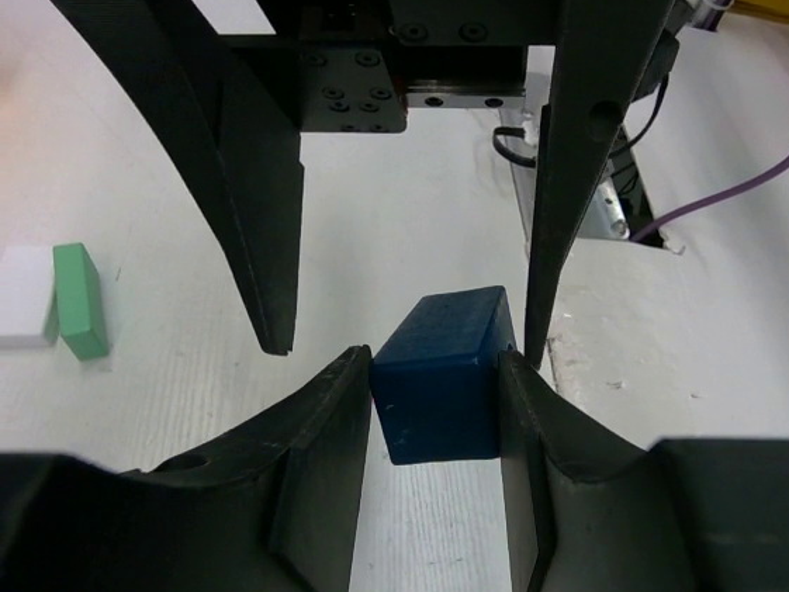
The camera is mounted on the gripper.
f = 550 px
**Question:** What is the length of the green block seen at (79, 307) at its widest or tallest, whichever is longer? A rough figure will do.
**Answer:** roughly 66 millimeters

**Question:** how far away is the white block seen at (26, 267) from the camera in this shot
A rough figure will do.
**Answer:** roughly 314 millimeters

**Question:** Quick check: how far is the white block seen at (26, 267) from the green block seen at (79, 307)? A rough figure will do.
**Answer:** roughly 60 millimeters

